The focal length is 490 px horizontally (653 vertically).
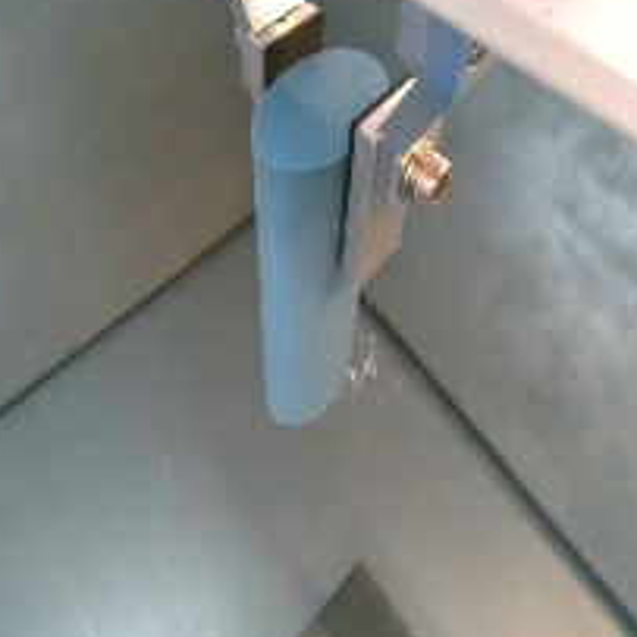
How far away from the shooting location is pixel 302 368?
0.170 m

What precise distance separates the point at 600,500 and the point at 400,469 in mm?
126

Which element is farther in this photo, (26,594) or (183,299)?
(183,299)

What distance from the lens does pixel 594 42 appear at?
2.56 inches

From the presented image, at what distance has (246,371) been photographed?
0.356 metres

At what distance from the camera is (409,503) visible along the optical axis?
33.3 cm

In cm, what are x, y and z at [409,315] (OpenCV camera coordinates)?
(6.8, -0.2, 37.3)

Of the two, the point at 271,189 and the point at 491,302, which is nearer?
the point at 271,189

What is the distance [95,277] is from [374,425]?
21.3cm

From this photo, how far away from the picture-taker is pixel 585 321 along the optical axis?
0.325 metres

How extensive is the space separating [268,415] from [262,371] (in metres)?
0.026

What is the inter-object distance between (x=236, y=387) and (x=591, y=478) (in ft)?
0.781

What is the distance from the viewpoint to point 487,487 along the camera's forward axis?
1.133 feet

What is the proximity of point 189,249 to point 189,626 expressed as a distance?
202 mm

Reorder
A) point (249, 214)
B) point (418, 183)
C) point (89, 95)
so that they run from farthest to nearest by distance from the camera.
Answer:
point (249, 214) > point (89, 95) > point (418, 183)

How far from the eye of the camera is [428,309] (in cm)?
36.7

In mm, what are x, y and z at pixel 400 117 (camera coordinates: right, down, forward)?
(18, -34, 111)

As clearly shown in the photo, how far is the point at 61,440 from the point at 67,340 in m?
0.052

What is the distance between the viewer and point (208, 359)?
356mm

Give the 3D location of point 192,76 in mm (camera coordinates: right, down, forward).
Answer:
(-94, -135, 360)

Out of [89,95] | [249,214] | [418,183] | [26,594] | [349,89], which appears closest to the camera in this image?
[418,183]

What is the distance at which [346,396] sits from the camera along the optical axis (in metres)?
0.359

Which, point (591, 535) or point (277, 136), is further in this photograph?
point (591, 535)
